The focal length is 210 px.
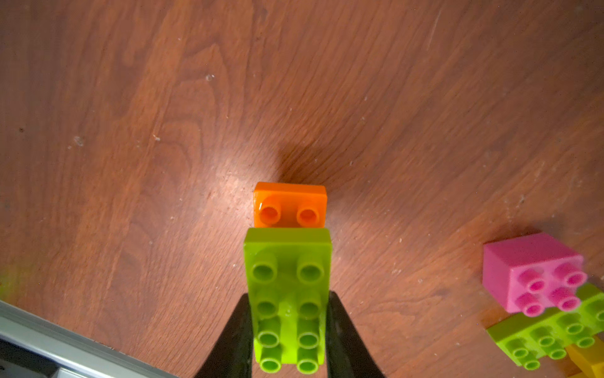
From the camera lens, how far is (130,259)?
0.480 feet

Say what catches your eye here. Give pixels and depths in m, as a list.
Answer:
- lime green brick (287, 294): 0.079 m
- pink brick (532, 271): 0.108 m
- orange brick (289, 204): 0.092 m

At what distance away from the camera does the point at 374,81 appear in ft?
0.33

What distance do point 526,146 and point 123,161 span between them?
0.22m

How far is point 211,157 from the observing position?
117 millimetres

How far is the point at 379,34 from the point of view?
9.3 cm

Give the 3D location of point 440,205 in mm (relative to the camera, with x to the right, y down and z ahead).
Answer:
(84, 11, 121)

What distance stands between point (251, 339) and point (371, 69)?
0.12 meters

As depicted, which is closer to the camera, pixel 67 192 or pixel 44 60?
pixel 44 60

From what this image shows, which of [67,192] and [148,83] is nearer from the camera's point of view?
[148,83]

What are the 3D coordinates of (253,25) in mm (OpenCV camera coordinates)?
(-18, -66, 94)

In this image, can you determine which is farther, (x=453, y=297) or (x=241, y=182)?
(x=453, y=297)

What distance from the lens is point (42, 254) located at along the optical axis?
5.84 inches

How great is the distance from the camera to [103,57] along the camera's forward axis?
0.10 meters

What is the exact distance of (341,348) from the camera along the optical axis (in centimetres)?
6.2

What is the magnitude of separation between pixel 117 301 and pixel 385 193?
0.21 meters

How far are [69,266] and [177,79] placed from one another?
0.15 meters

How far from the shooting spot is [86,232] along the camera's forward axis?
140mm
